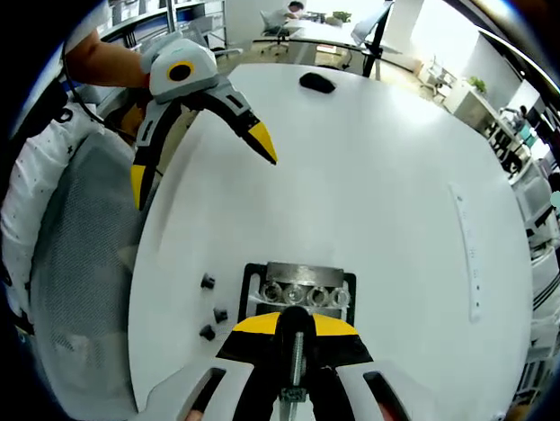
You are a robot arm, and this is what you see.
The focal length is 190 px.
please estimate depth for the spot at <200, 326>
~0.186m.
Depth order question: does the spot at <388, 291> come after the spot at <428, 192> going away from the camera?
No.
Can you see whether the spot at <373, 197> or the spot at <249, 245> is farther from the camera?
The spot at <373, 197>.
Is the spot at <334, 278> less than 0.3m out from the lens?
Yes.
